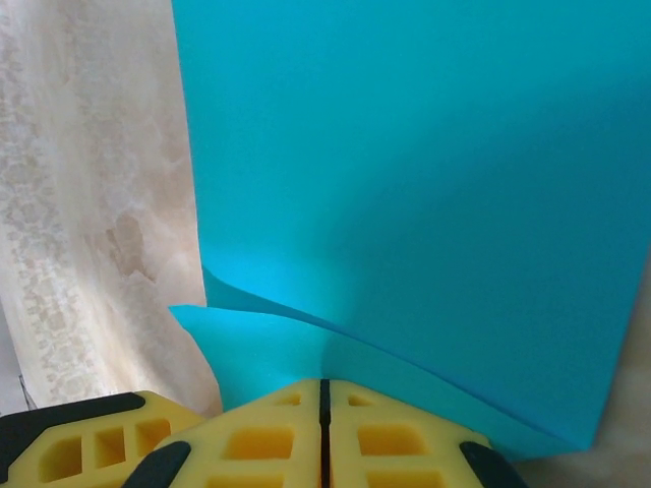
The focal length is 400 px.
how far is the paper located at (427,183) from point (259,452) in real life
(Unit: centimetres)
Roughly 5.6 cm.

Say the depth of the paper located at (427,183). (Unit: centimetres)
Roughly 6.6 cm.

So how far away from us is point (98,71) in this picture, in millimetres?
Roughly 145 mm.

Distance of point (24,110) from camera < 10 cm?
No.

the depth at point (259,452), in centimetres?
Roughly 7.2 cm.

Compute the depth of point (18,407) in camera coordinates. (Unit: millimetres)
Roughly 615 mm.

